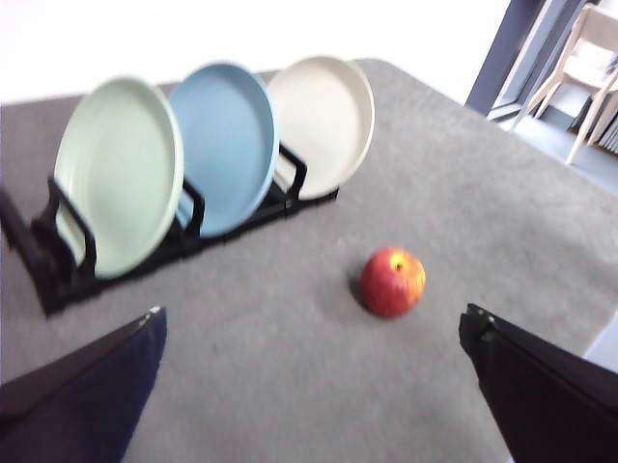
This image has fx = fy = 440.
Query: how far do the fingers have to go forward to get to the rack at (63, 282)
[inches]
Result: 10.9 in
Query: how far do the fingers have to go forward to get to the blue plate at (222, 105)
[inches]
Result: 16.9 in
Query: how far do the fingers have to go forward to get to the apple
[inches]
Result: 12.6 in
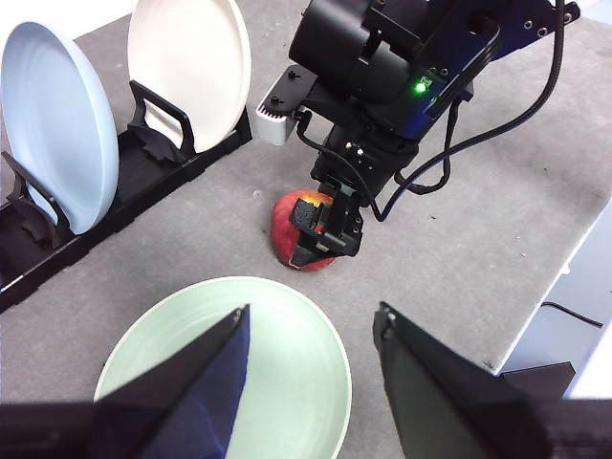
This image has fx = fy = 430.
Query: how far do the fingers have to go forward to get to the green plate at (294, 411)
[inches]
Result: 6.3 in
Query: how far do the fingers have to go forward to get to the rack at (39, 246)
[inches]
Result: 12.0 in
